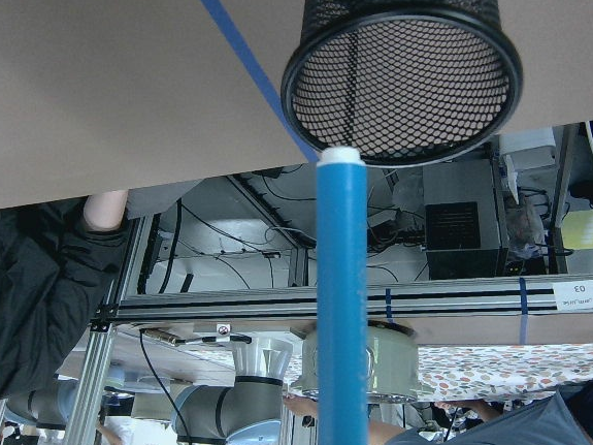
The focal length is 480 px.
Operator: Tell me: the spot at pixel (x=91, y=133) or the spot at pixel (x=104, y=250), which is nearer the camera?
Robot: the spot at pixel (x=91, y=133)
Operator: Tell me: the spot at pixel (x=455, y=338) or the spot at pixel (x=145, y=114), which is nearer the camera?
Robot: the spot at pixel (x=145, y=114)
Operator: Tell me: the spot at pixel (x=352, y=257) or the spot at pixel (x=392, y=298), which is nearer the camera?
Robot: the spot at pixel (x=352, y=257)
Operator: What's the distance to the spot at pixel (x=470, y=292) from the camera position (inches)?
Robot: 29.7 inches
